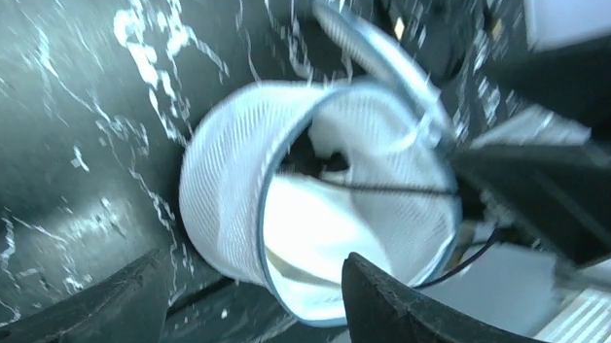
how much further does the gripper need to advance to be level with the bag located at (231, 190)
About 3.4 in along the axis.

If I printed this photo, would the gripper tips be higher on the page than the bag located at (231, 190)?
No.

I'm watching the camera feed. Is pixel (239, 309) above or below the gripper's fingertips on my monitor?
In the 2D image, pixel (239, 309) is below the gripper's fingertips.

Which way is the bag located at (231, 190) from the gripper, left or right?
left

